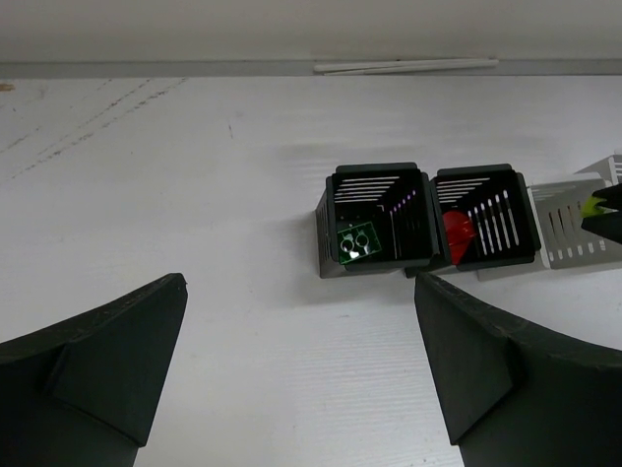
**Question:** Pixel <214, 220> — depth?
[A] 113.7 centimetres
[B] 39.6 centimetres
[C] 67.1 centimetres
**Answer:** [B] 39.6 centimetres

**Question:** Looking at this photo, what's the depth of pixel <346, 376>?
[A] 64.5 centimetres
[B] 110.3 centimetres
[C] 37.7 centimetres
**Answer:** [C] 37.7 centimetres

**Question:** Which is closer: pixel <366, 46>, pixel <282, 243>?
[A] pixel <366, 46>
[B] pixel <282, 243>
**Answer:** [B] pixel <282, 243>

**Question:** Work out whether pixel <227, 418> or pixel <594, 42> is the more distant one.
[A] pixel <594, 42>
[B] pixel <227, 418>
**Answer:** [A] pixel <594, 42>

